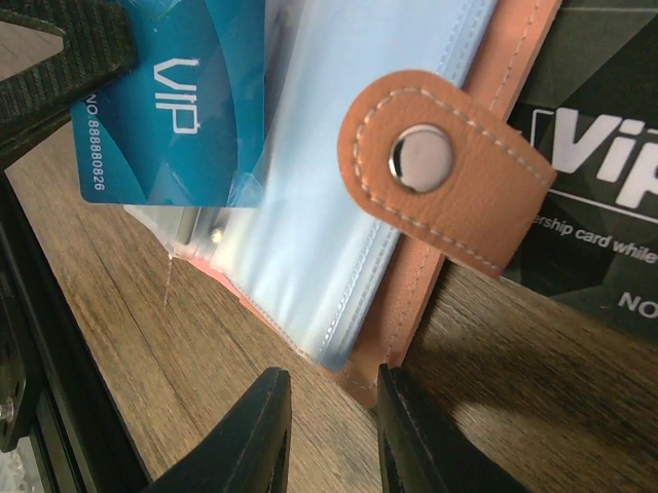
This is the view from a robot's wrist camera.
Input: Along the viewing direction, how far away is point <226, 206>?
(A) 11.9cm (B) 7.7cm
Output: (A) 11.9cm
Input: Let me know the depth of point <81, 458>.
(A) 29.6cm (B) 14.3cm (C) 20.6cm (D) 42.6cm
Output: (C) 20.6cm
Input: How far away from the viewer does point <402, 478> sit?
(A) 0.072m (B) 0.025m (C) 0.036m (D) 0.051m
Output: (A) 0.072m
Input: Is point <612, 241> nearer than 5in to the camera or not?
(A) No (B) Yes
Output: (B) Yes
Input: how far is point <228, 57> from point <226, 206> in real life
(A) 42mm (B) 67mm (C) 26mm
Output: (A) 42mm
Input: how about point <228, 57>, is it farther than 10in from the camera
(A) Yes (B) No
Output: (B) No
